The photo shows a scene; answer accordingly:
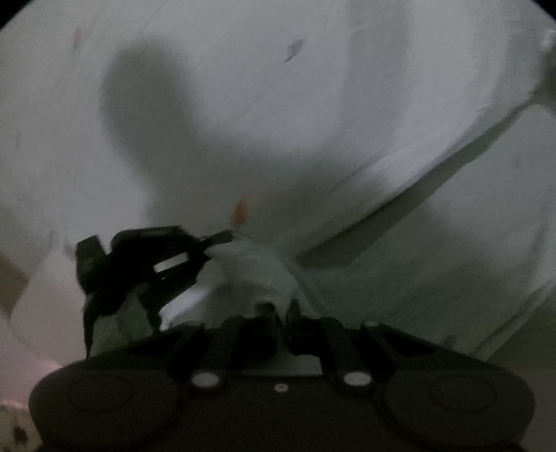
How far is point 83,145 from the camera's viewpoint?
42.3 centimetres

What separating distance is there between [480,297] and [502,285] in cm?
3.1

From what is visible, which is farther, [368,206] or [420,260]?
[368,206]

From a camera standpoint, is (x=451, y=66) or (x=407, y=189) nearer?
(x=451, y=66)

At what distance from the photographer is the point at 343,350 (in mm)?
71

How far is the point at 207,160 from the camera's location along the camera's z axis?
0.428m

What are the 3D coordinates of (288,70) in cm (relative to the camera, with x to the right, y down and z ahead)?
(0.7, -24.2, 30.9)

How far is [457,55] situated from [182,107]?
456 millimetres

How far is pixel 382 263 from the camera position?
1.201 ft

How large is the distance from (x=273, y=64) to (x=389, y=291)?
357mm

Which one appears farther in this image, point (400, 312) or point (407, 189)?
point (407, 189)

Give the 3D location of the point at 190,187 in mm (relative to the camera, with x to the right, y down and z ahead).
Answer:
(-180, -103, 468)

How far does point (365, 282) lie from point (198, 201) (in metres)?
0.343

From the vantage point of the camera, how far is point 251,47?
0.960 ft

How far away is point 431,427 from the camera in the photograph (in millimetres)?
35

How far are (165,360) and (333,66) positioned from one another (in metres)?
0.377

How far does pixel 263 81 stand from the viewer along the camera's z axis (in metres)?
0.325

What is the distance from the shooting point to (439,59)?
260 mm

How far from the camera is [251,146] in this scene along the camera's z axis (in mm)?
397

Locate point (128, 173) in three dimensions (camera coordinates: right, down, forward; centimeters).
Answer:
(-32.7, -14.2, 46.0)

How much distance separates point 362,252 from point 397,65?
0.303m
